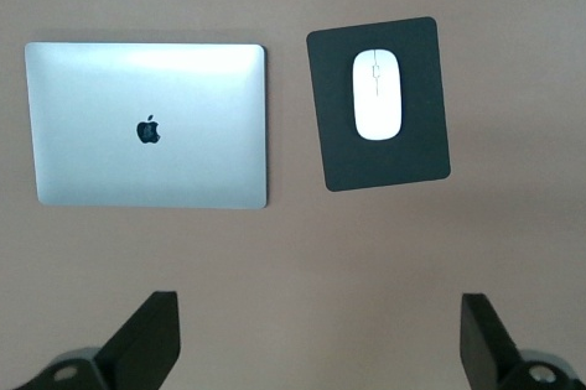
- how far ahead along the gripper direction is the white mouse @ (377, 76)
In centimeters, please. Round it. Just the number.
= 44
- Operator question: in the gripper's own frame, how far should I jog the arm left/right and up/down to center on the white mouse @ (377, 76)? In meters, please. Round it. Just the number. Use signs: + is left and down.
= [-0.04, -0.10]
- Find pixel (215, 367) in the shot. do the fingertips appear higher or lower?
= higher
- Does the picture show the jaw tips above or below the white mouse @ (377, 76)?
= below
